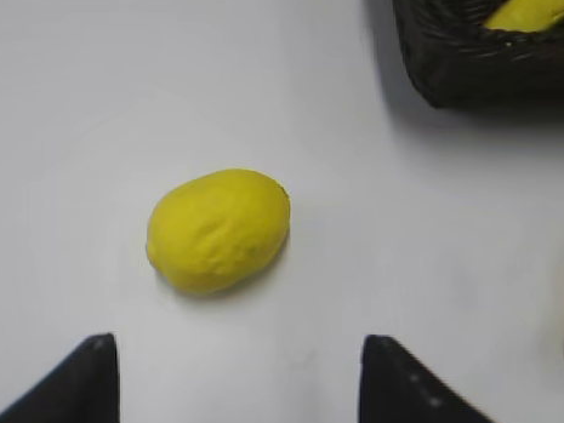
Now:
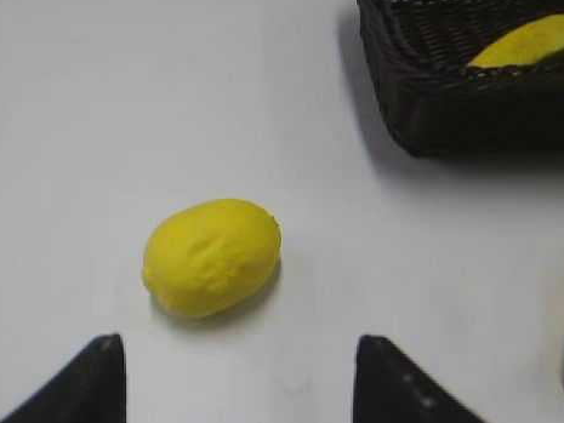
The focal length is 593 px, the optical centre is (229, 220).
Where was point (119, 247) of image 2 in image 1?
[121, 211]
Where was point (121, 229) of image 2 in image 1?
[123, 191]
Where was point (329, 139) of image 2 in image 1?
[344, 85]
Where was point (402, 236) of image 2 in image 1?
[416, 200]
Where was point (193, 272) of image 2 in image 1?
[199, 257]
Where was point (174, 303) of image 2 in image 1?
[180, 282]
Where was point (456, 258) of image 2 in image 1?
[471, 224]
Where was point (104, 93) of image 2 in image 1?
[98, 28]
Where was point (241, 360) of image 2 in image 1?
[248, 333]
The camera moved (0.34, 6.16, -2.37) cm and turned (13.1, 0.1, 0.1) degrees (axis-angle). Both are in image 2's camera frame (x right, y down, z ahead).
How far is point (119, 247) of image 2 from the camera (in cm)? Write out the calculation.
Same point in image 1: (121, 211)
Lens distortion: small
Corrected for the turn = (121, 211) rotated by (-13.1, -0.1, -0.1) degrees = (118, 349)
Disparity in y = 349 − 247 = 102 px
Pixels from centre = 349 − 220 = 129 px
Depth = (focal length × move down − pixels from centre × move ahead) / disparity = (593 × 6.16 − 129 × (-2.37)) / 102 = (3652.88 − (-305.73)) / 102 = 3958.61 / 102 = 38.8 cm
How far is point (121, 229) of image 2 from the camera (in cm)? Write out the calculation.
Same point in image 1: (123, 191)
Lens distortion: small
Corrected for the turn = (123, 191) rotated by (-13.1, -0.1, -0.1) degrees = (120, 328)
Disparity in y = 328 − 229 = 99 px
Pixels from centre = 328 − 220 = 108 px
Depth = (focal length × move down − pixels from centre × move ahead) / disparity = (593 × 6.16 − 108 × (-2.37)) / 99 = (3652.88 − (-255.96)) / 99 = 3908.84 / 99 = 39.5 cm
